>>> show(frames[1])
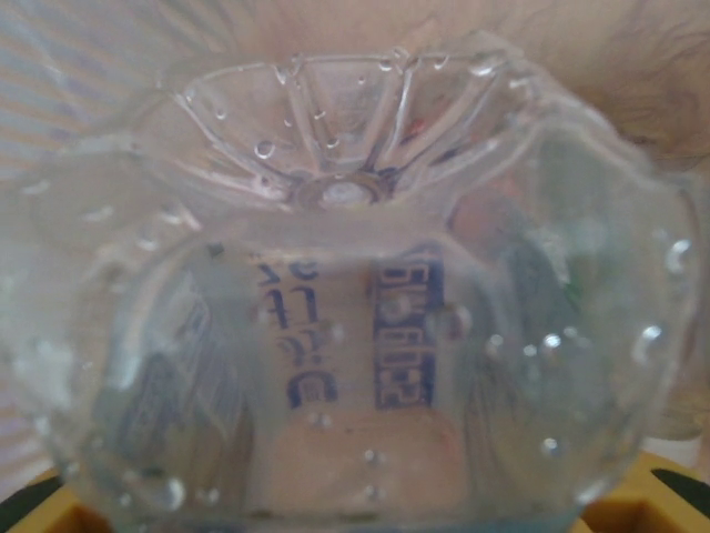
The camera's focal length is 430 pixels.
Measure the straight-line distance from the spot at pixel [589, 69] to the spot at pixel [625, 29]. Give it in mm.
29 millimeters.
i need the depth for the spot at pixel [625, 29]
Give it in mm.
163 millimeters.
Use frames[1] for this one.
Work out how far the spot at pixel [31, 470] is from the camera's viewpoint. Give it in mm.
247 millimeters.
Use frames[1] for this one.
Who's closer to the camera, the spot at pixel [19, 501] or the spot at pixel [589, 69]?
The spot at pixel [19, 501].
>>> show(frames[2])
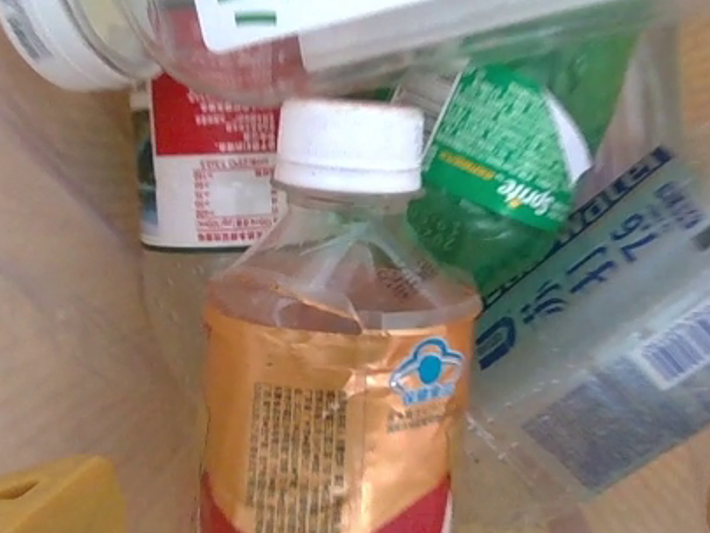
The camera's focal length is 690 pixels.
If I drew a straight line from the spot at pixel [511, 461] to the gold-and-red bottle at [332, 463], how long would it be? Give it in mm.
73 millimeters.
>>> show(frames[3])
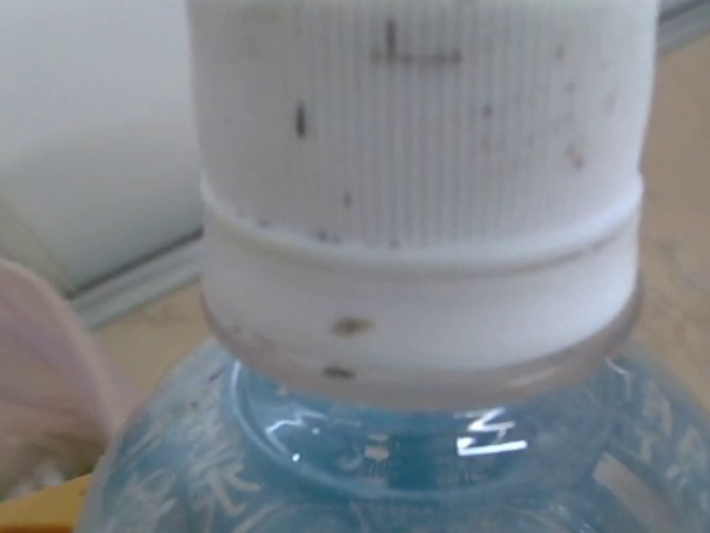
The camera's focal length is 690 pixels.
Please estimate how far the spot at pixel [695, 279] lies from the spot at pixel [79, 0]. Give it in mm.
534 millimeters.
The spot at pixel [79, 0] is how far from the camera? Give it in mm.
505 millimeters.
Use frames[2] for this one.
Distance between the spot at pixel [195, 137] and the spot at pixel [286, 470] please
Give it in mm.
90 millimeters.
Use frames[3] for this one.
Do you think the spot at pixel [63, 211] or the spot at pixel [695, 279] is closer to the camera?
The spot at pixel [695, 279].
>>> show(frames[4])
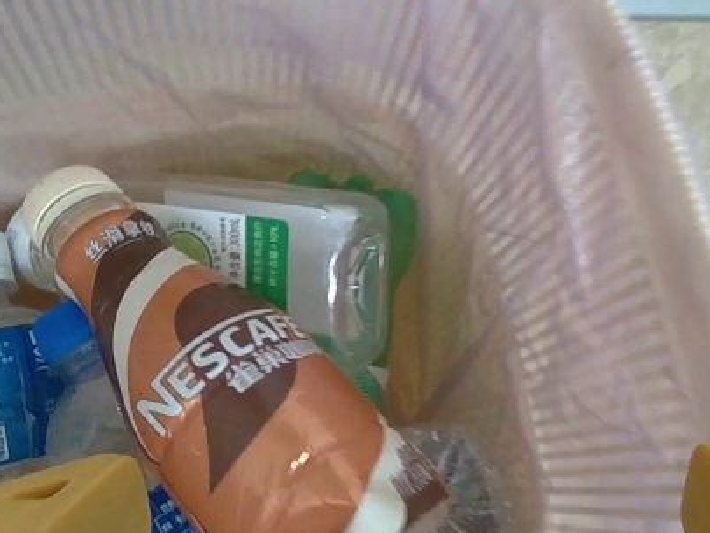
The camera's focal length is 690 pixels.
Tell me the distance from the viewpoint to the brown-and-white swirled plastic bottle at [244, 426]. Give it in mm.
178 millimeters.
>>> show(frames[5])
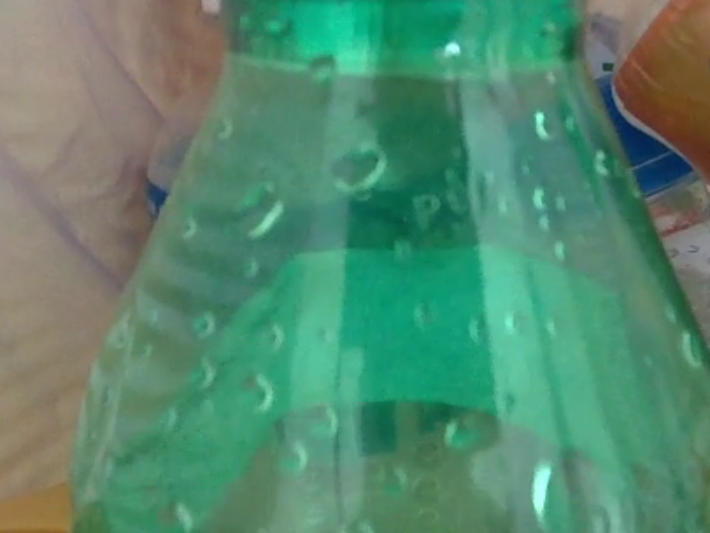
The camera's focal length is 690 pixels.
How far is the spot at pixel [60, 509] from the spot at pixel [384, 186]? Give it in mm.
51 millimeters.
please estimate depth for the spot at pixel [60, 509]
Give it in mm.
77 millimeters.
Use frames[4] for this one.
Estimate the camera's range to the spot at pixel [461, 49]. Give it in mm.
219 millimeters.
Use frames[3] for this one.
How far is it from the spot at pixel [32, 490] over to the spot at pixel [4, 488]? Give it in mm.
16 millimeters.
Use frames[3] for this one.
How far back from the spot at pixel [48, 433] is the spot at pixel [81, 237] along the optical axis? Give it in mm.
298 millimeters.
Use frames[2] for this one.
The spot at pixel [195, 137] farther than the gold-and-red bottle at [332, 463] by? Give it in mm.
50 millimeters.
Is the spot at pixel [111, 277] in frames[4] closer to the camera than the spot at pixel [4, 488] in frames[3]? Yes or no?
Yes.
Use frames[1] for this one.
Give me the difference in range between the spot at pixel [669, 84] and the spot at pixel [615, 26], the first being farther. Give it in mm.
40 millimeters.
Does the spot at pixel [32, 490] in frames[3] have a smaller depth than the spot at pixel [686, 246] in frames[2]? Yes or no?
No.
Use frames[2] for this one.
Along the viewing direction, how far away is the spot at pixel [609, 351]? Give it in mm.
162 millimeters.
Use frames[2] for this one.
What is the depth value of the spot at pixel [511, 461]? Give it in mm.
181 millimeters.
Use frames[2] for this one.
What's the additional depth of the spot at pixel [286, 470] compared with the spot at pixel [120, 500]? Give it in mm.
28 millimeters.
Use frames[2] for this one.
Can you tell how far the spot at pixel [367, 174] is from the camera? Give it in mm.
130 millimeters.
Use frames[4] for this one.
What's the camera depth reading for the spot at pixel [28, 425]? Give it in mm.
241 millimeters.
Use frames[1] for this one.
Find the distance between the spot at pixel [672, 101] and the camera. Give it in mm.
215 millimeters.
